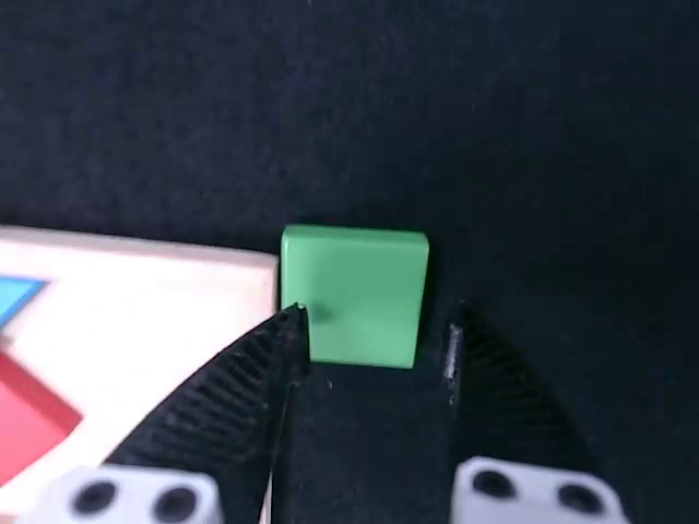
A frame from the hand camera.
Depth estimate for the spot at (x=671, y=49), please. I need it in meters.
0.107 m.
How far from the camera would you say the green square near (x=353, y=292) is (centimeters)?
12.7 cm.
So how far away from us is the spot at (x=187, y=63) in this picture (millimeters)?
113 mm.
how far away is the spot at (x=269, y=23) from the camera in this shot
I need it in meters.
0.109 m.
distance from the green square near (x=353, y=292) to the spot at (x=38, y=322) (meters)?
0.091 m.
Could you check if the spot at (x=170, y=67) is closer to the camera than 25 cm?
Yes.
